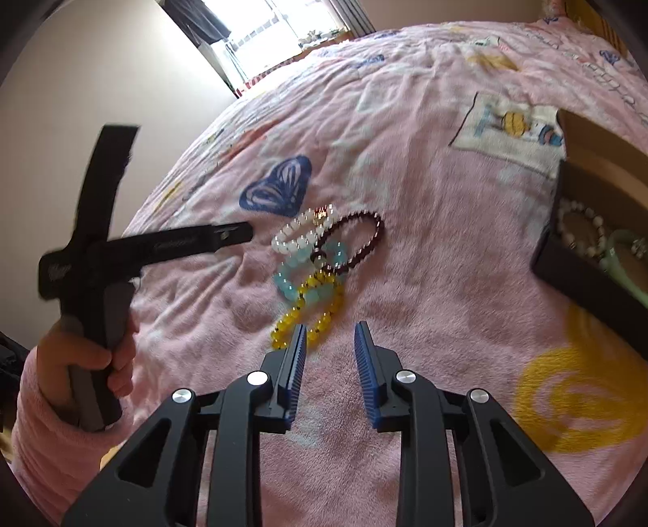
Query: How far is the surface at (235, 72) from where the picture was taken, in cm? A rough figure will do.
Result: ~219 cm
Query: How much further away from here is the surface at (252, 155) than the surface at (514, 233), in cm? A rough figure will do.
Result: ~28 cm
Query: The surface at (416, 178) and the surface at (351, 404): which is further from the camera?
Result: the surface at (416, 178)
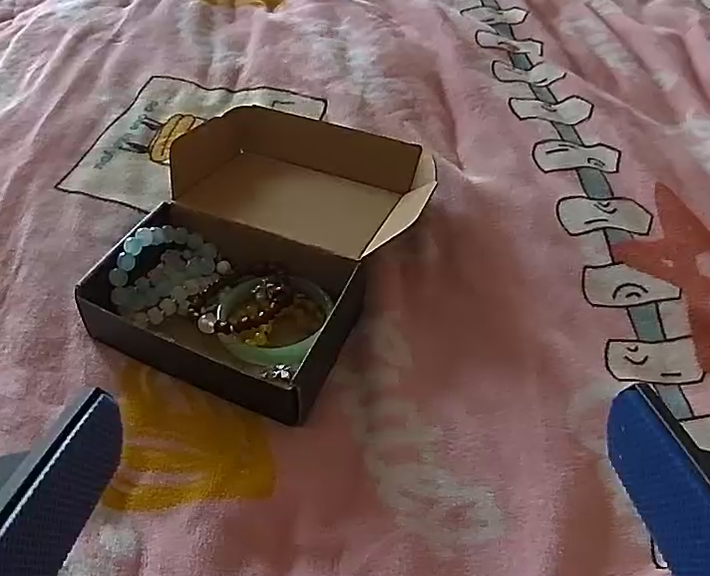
Query: How far is the surface at (26, 159) from where the picture was taken, in cm? A rough figure will do.
Result: ~46 cm
Query: How much further away from here is the surface at (565, 0) than the surface at (372, 95), in cm? A rough figure will do.
Result: ~14 cm
Query: The surface at (697, 430) and the surface at (693, 557): which is further from the camera?
Result: the surface at (697, 430)
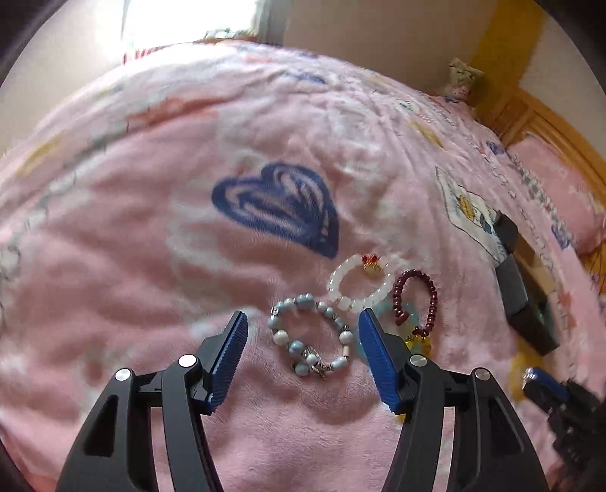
Query: How far is the surface at (256, 108) from where the picture was taken, in cm? A rough figure will do.
Result: ~32 cm
Query: The surface at (474, 123) and the surface at (292, 212): which is further from the camera?
Result: the surface at (474, 123)
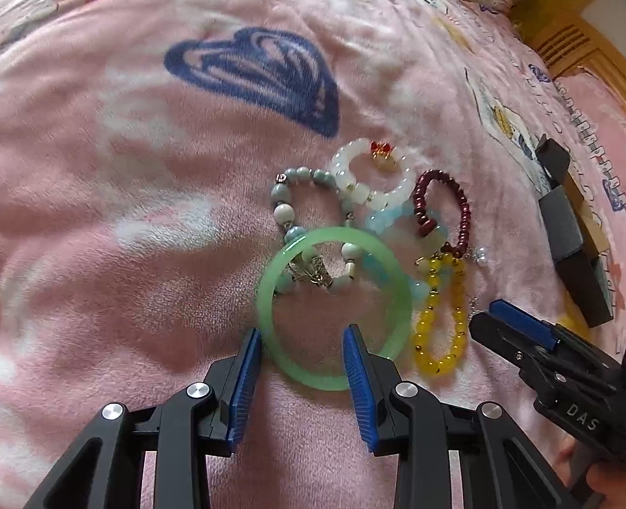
Query: How far is the surface at (407, 324) from where the picture was taken, in cm? A rough figure will do.
Result: ~14 cm
Query: The surface at (289, 318) and the surface at (196, 427): which is further from the camera?
Result: the surface at (289, 318)
